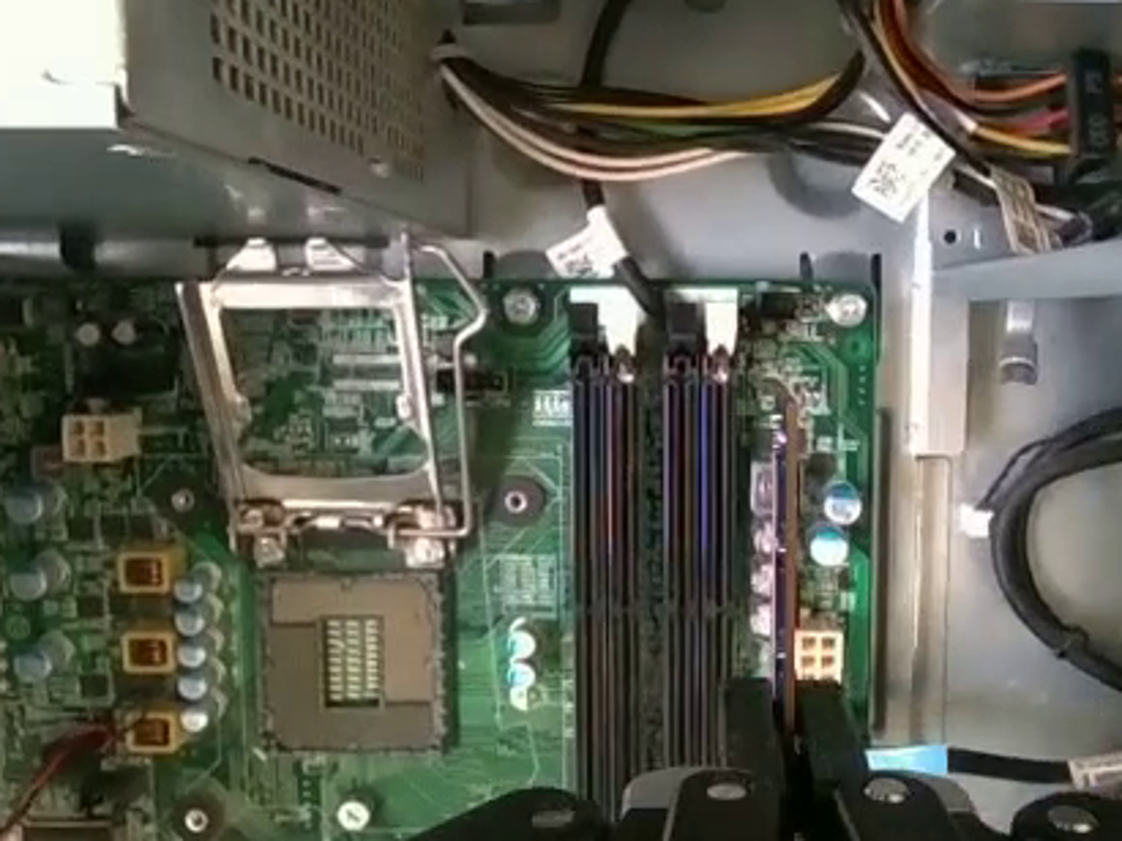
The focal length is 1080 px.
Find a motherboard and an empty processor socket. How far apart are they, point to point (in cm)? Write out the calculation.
Motherboard: pixel (1, 462), depth ≈ 23.7 cm
Empty processor socket: pixel (350, 667), depth ≈ 24.3 cm
Difference across the image ≈ 8.9 cm
Depth difference = 24.3 - 23.7 = 0.6 cm
Straight-line distance = √(difference across the image² + depth difference²) = √(8.9² + 0.6²) = 8.9 cm
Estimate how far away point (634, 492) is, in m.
0.236
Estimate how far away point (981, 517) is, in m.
0.256
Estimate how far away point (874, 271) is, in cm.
24.5
